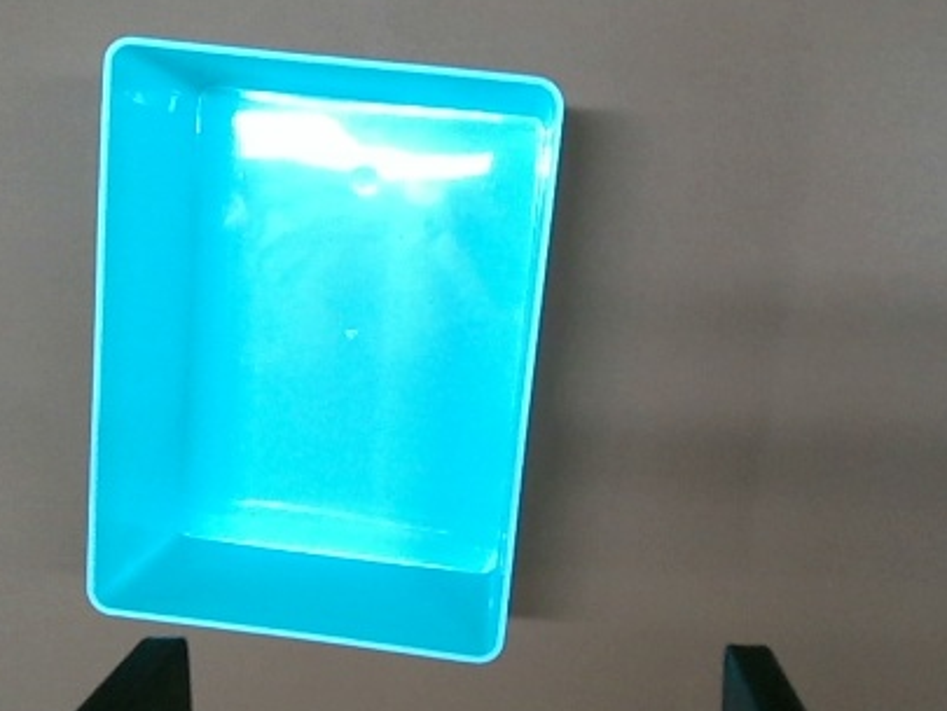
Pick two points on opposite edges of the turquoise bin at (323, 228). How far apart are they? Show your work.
Real size: about 25.7 cm
Edges: (96, 326), (531, 372)
Apparent size = sqrt((531 - 96)^2 + (372 - 326)^2) = 437 px
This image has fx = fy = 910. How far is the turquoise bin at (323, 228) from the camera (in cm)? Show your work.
Distance from the camera = focal length * real size / apparent size = 910 * 25.7 / 437 = 53.5 cm
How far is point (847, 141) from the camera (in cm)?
55.3
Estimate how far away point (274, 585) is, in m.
0.562
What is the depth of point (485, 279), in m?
0.577
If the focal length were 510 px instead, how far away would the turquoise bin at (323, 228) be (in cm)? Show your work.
Distance from the camera = focal length * real size / apparent size = 510 * 25.7 / 437 = 30.0 cm
